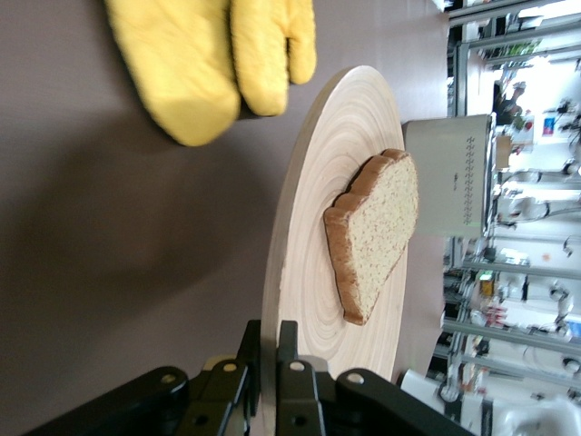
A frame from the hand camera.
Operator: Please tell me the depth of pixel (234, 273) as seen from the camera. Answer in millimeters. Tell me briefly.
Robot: 318 mm, roughly.
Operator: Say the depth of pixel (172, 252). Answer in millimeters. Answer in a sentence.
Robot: Its depth is about 256 mm.
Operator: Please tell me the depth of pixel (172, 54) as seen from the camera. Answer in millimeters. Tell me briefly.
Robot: About 227 mm from the camera.
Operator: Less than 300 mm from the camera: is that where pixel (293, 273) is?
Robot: yes
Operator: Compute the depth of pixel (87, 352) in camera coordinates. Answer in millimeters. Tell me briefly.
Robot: 207 mm.
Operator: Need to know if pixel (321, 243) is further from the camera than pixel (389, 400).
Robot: yes
